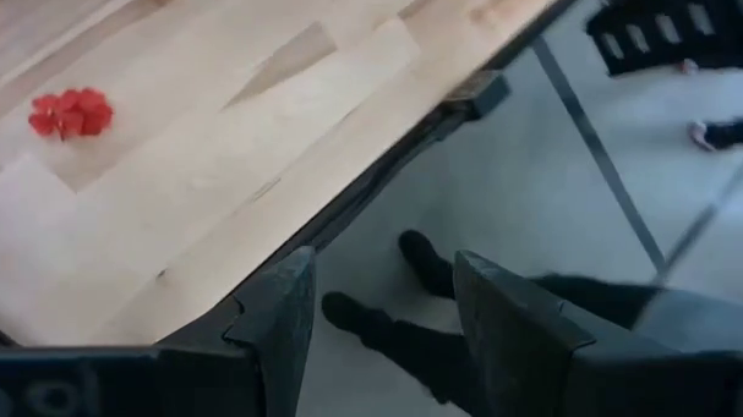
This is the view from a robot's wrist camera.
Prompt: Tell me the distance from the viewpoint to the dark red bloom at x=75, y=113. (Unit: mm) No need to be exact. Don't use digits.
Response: two hundred ninety-seven millimetres

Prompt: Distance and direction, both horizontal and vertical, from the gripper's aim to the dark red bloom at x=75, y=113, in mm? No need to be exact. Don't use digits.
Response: left: two hundred twenty-two millimetres, up: sixteen millimetres

